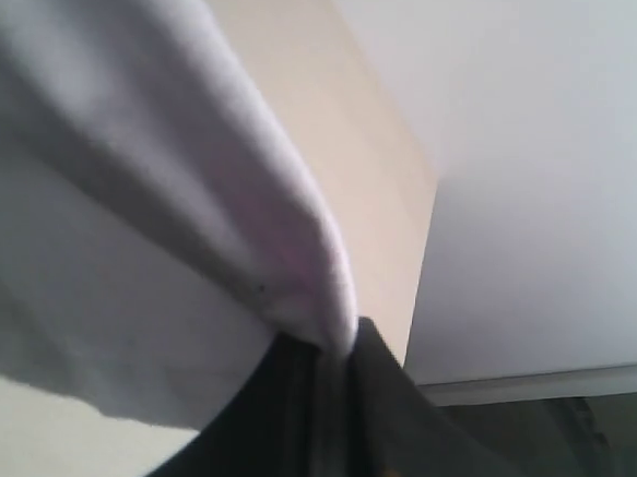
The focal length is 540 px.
Tell me whether pixel (x=340, y=124) is closer to the camera than pixel (x=472, y=467). no
Tell me whether pixel (x=437, y=466) is closer to the camera than pixel (x=523, y=394). yes
Tell me whether pixel (x=356, y=415) is closer to the camera than pixel (x=314, y=96). yes
Compute the norm of the vector from pixel (x=340, y=124) to pixel (x=472, y=467). Measure in cm. 62.8
